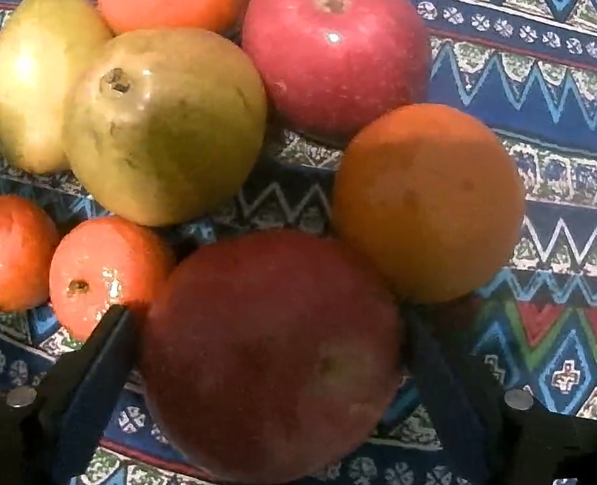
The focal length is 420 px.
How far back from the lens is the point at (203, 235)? approx. 163 millimetres
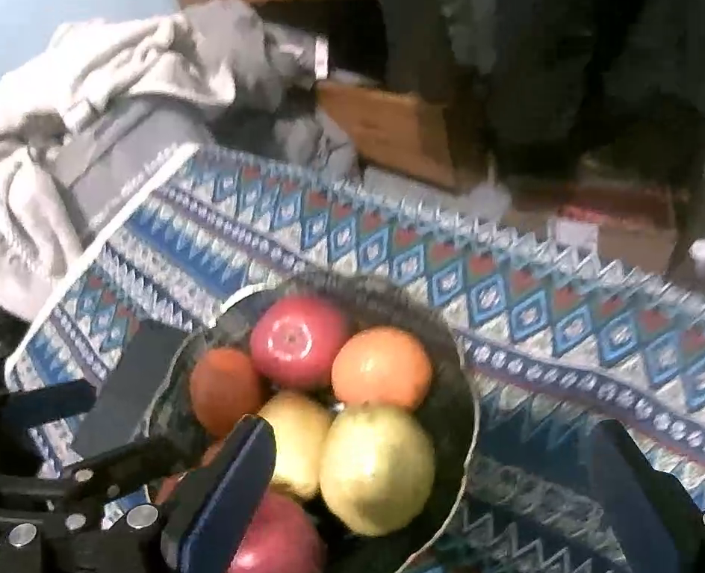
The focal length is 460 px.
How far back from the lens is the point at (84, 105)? approx. 463 millimetres
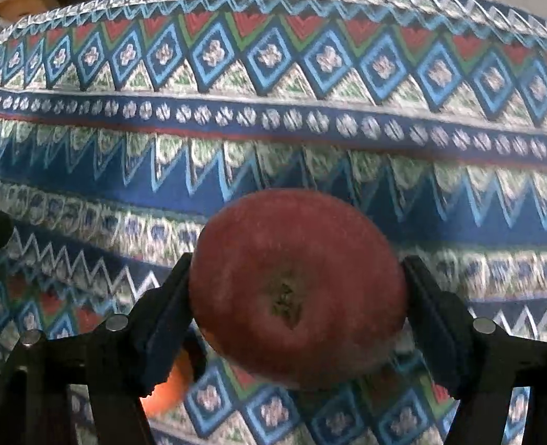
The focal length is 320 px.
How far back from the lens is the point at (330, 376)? approx. 82 millimetres
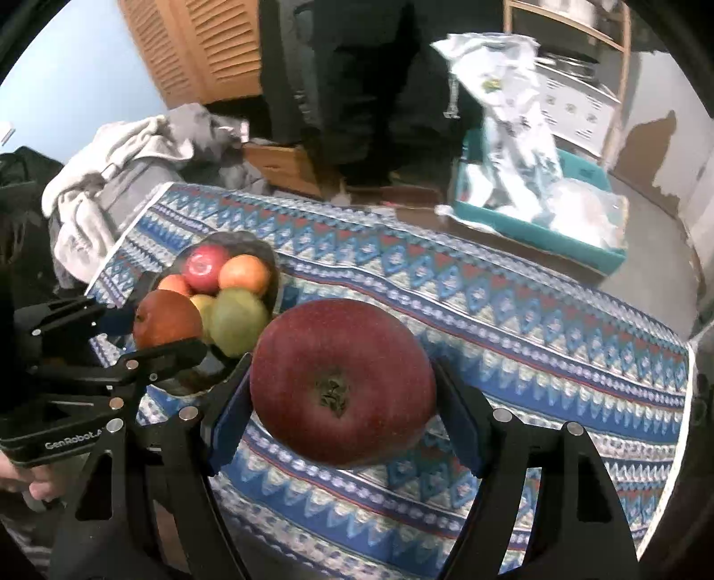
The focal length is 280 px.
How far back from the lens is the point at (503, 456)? approx. 53 millimetres
